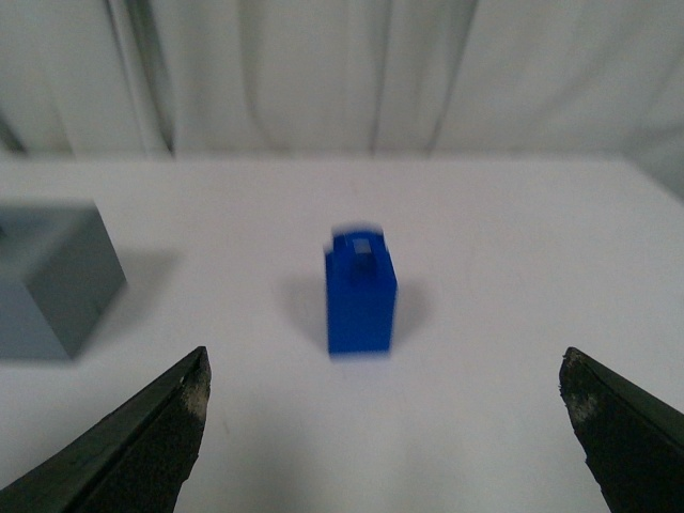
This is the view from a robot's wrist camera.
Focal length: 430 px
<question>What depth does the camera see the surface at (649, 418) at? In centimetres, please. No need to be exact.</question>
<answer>I'd say 7 cm.</answer>
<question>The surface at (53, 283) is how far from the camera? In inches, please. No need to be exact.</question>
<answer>Somewhere near 11 in.</answer>
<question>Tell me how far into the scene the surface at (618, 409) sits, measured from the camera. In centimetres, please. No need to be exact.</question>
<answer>It's roughly 8 cm from the lens.</answer>
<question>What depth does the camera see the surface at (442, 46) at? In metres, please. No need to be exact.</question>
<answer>Depth: 0.50 m.</answer>
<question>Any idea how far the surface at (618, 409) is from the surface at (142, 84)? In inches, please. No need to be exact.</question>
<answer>22 in or so.</answer>
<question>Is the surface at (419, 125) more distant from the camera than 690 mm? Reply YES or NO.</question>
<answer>NO.</answer>
